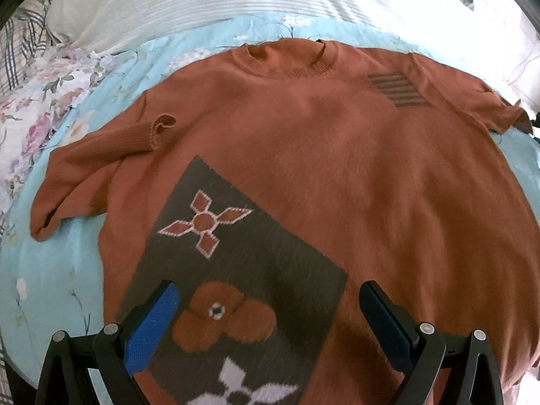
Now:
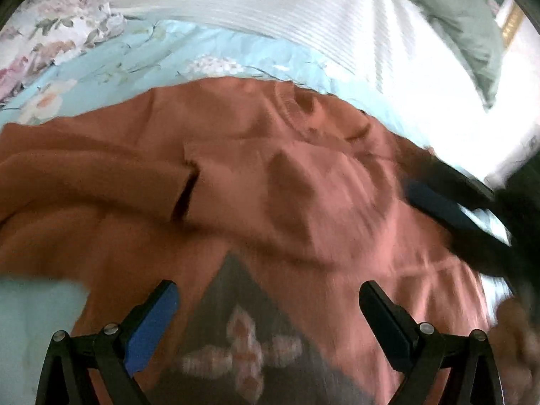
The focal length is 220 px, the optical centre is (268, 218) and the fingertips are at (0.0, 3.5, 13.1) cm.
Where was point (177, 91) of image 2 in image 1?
[161, 86]
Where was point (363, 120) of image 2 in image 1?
[317, 45]
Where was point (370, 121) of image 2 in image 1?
[327, 44]
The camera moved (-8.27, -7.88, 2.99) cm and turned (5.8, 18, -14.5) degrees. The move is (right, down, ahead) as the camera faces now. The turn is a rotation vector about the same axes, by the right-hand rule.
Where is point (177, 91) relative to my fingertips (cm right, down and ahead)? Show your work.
Match in image 1: (161, 86)
Lens distortion: too large to triangulate
Depth ≈ 18.1 cm
Right of the camera ≈ -9.2 cm
Down from the camera ≈ -12.8 cm
From the fingertips = (right, down, depth) − fingertips = (-9.2, -12.8, 18.1) − (0.0, 3.5, 13.1) = (-9.2, -16.3, 5.0) cm
Would closing now pinch that exact spot? no
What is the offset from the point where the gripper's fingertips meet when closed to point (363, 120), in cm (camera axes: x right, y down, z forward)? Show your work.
Match in image 1: (317, 45)
Lens distortion: too large to triangulate
Depth ≈ 26.3 cm
Right of the camera ≈ 13.1 cm
Down from the camera ≈ -13.7 cm
From the fingertips = (right, down, depth) − fingertips = (13.1, -13.7, 26.3) − (0.0, 3.5, 13.1) = (13.1, -17.2, 13.2) cm
Would closing now pinch that exact spot? no
